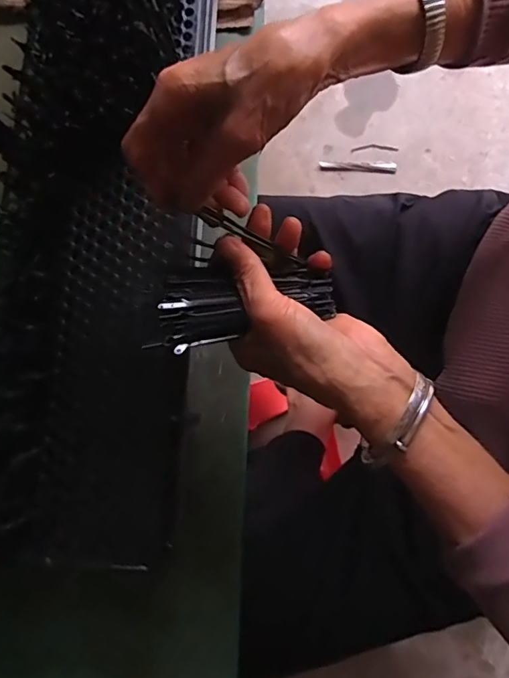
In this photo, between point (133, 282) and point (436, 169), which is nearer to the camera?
point (133, 282)

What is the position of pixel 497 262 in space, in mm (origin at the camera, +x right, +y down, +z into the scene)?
(206, -68, 411)

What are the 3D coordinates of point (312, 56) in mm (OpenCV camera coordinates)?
(31, -152, 248)

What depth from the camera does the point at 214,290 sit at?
324 millimetres

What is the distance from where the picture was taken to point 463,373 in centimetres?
41.5

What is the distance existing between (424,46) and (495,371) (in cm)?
24.2

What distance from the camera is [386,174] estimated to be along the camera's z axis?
1.081m

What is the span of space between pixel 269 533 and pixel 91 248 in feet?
1.281

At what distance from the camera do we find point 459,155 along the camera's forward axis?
1.083 metres

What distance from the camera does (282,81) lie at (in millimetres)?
252

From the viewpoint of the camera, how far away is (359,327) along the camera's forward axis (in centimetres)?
31.1

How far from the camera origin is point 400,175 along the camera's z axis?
1089 mm

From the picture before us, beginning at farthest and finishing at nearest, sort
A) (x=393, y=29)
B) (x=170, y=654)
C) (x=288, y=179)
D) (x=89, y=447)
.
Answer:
(x=288, y=179) → (x=170, y=654) → (x=89, y=447) → (x=393, y=29)

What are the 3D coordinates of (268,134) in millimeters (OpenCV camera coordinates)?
(8, -116, 269)

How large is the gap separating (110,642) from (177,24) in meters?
0.485

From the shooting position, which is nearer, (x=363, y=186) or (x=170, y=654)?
(x=170, y=654)

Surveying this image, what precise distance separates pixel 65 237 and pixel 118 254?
4.3 cm

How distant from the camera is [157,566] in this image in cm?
37.7

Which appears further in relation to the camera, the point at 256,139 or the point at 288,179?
the point at 288,179

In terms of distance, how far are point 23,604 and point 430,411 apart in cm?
32.9

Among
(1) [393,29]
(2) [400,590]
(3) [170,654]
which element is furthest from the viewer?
(2) [400,590]

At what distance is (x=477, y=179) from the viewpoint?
3.570 feet

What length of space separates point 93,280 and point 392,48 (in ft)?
0.865
